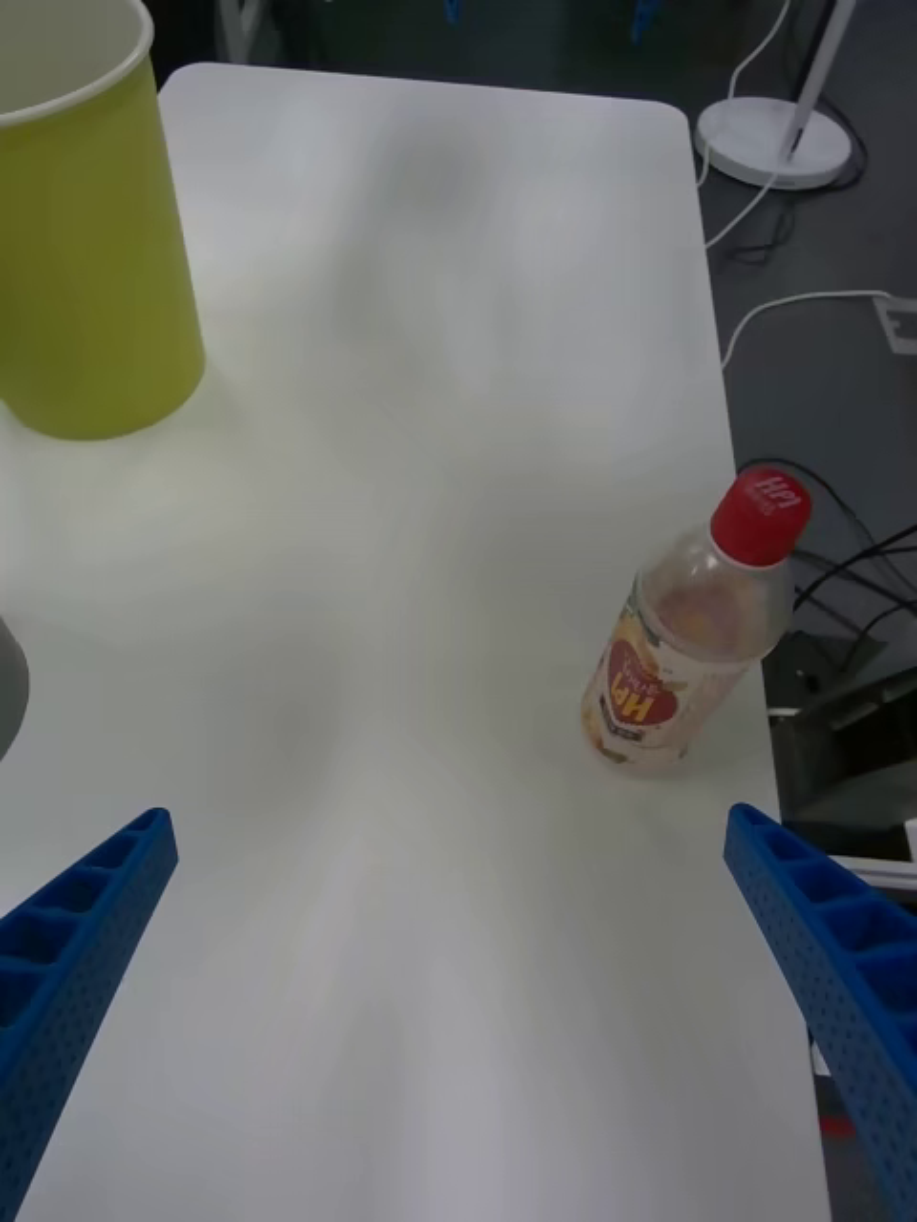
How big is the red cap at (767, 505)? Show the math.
Physical size ≈ 3.7 cm
Opposite edges: (736, 560), (785, 474)
Size in the image = √((785 - 736)² + (560 - 474)²) = 99 px
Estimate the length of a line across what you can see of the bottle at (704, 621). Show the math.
Physical size ≈ 6.0 cm
Opposite edges: (643, 570), (753, 662)
Size in the image = √((753 - 643)² + (662 - 570)²) = 143 px
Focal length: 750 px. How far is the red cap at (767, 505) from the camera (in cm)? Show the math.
Depth = focal length × physical size / size in the image = 750 × 3.7 / 99 = 28.0 cm
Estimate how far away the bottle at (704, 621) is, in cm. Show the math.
Depth = focal length × physical size / size in the image = 750 × 6.0 / 143 = 31.5 cm
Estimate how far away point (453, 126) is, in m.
0.833
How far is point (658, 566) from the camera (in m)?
0.321
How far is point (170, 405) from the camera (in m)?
0.578
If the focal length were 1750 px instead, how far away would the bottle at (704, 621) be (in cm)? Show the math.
Depth = focal length × physical size / size in the image = 1750 × 6.0 / 143 = 73.4 cm
